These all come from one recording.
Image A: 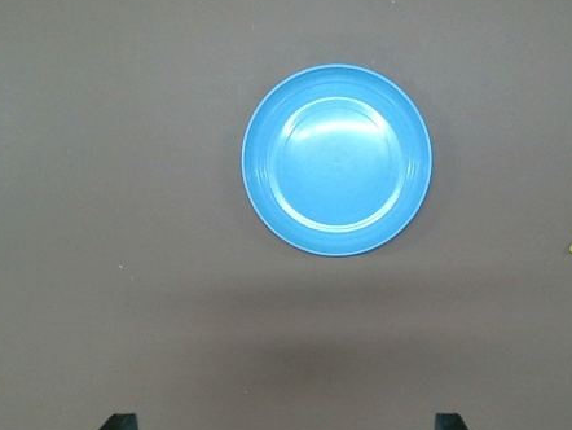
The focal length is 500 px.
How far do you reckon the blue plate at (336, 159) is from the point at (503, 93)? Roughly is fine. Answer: 190 millimetres
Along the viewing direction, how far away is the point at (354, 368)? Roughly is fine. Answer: 558 millimetres
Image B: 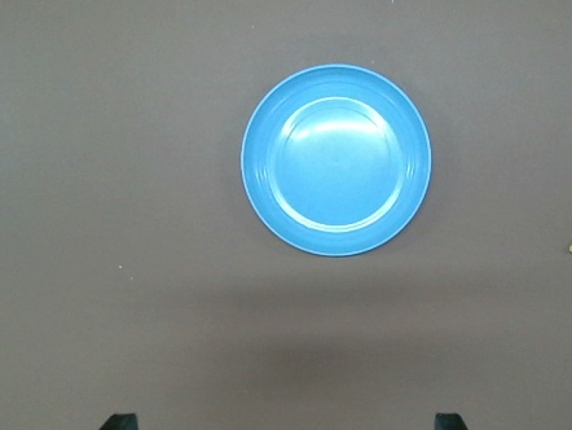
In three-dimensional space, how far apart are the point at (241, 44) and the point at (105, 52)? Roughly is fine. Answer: 148 millimetres
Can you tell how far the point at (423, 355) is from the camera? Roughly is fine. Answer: 549 millimetres
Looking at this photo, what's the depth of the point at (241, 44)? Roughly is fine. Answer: 544 millimetres
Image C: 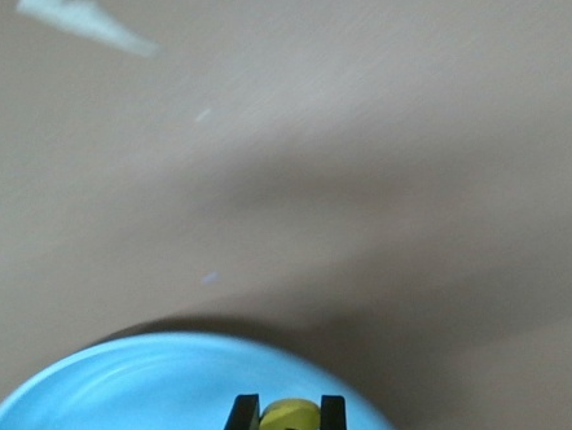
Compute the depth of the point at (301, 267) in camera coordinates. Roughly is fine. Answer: 205 millimetres
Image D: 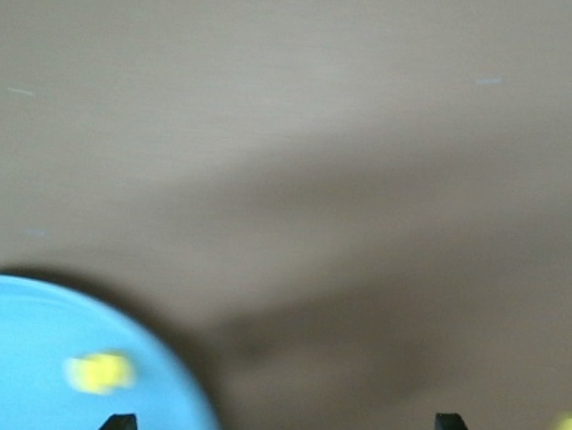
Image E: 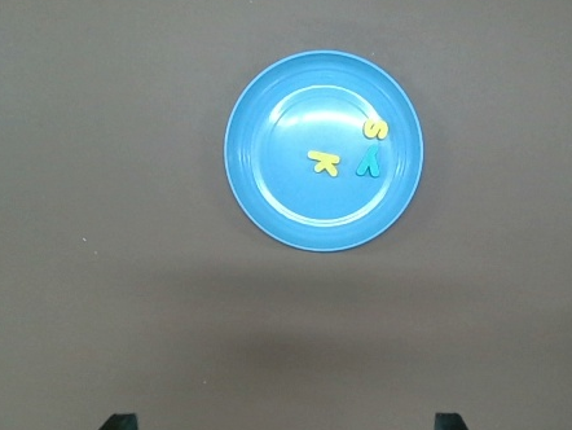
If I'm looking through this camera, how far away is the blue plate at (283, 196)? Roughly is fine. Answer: 521 millimetres
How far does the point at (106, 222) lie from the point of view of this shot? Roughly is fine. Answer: 542 millimetres
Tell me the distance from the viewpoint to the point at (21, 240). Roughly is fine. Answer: 549 millimetres
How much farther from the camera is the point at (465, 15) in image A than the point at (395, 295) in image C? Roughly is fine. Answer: 314 millimetres
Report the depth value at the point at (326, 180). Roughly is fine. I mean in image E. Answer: 517 millimetres
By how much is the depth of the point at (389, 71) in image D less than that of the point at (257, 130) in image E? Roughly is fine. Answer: 278 millimetres
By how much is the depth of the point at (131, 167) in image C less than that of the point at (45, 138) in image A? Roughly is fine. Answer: 369 millimetres
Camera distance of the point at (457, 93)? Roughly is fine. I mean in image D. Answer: 235 millimetres
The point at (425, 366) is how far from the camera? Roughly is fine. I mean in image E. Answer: 535 millimetres
